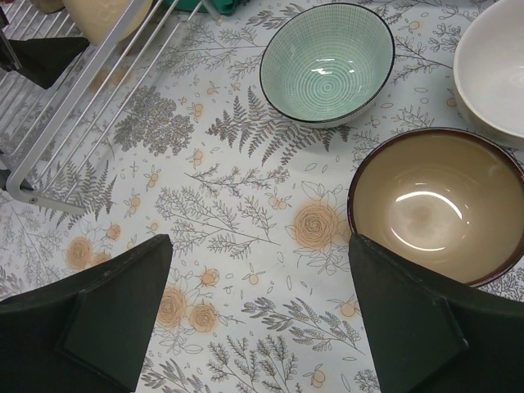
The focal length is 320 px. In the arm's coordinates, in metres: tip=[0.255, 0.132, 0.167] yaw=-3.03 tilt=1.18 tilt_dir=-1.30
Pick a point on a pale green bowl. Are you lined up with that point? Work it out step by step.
Pale green bowl: at (328, 61)
Spot straight below the gripper: (320, 265)
Error right in the picture ~ 0.021 m
Error up in the picture ~ 0.190 m
Picture right, in the arm's axes = (cos(yaw), sin(yaw)) = (cos(-3.03), sin(-3.03)) = (-0.994, -0.111)
Picture up, in the arm's axes = (-sin(yaw), cos(yaw)) = (0.111, -0.994)
Move = error right * picture right + error up * picture up = 0.021 * (-0.994, -0.111) + 0.190 * (0.111, -0.994) = (0.000, -0.191) m
Target = tip + move = (0.255, 0.132) + (0.000, -0.191) = (0.255, -0.059) m
Length of the move = sqrt(0.000**2 + (-0.191)**2) = 0.191 m
Lined up (within 0.02 m)? 0.191 >= 0.02, so no
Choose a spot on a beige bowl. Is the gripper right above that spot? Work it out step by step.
Beige bowl: at (437, 192)
Spot straight below the gripper: (320, 265)
Error right in the picture ~ 0.098 m
Error up in the picture ~ 0.052 m
Picture right, in the arm's axes = (cos(yaw), sin(yaw)) = (cos(-3.03), sin(-3.03)) = (-0.994, -0.111)
Picture up, in the arm's axes = (-sin(yaw), cos(yaw)) = (0.111, -0.994)
Move = error right * picture right + error up * picture up = 0.098 * (-0.994, -0.111) + 0.052 * (0.111, -0.994) = (-0.092, -0.063) m
Target = tip + move = (0.255, 0.132) + (-0.092, -0.063) = (0.163, 0.069) m
Length of the move = sqrt((-0.092)**2 + (-0.063)**2) = 0.112 m
Lined up (within 0.02 m)? 0.112 >= 0.02, so no
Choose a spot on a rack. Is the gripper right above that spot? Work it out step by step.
Rack: at (47, 130)
Spot straight below the gripper: (320, 265)
Error right in the picture ~ -0.248 m
Error up in the picture ~ 0.129 m
Picture right, in the arm's axes = (cos(yaw), sin(yaw)) = (cos(-3.03), sin(-3.03)) = (-0.994, -0.111)
Picture up, in the arm's axes = (-sin(yaw), cos(yaw)) = (0.111, -0.994)
Move = error right * picture right + error up * picture up = -0.248 * (-0.994, -0.111) + 0.129 * (0.111, -0.994) = (0.261, -0.101) m
Target = tip + move = (0.255, 0.132) + (0.261, -0.101) = (0.516, 0.031) m
Length of the move = sqrt(0.261**2 + (-0.101)**2) = 0.280 m
Lined up (within 0.02 m)? 0.280 >= 0.02, so no
